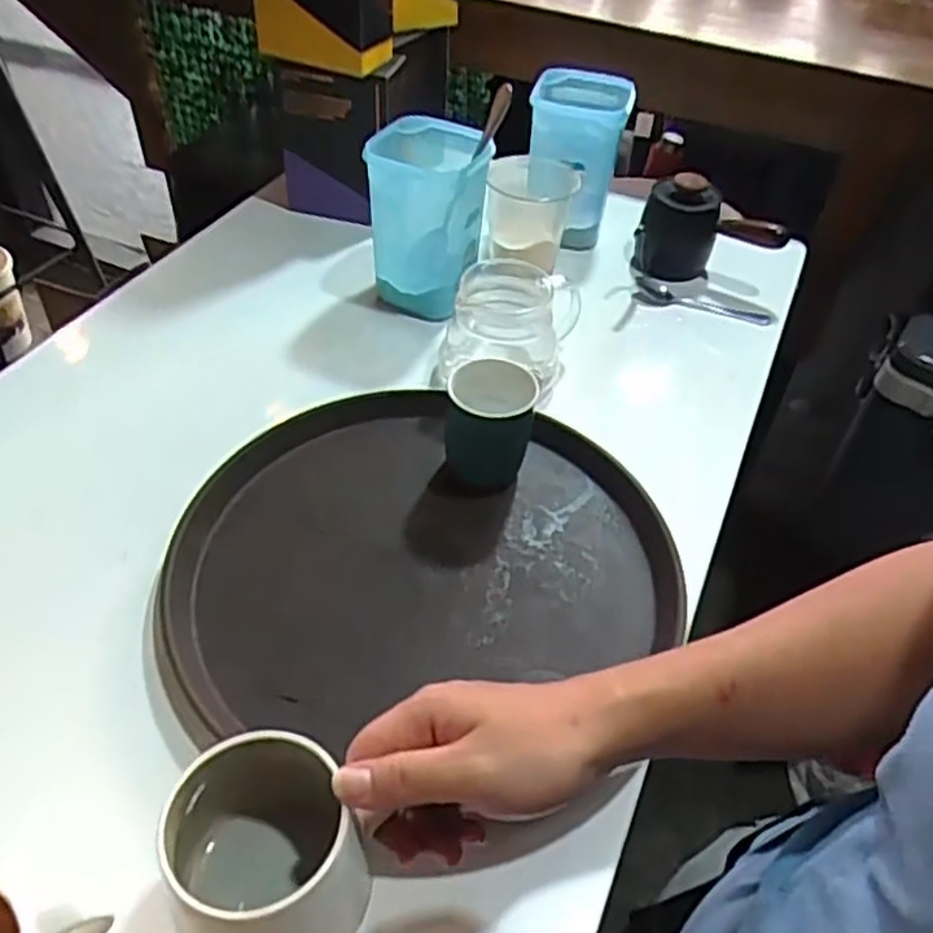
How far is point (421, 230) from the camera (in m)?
0.693
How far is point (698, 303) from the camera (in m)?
0.798
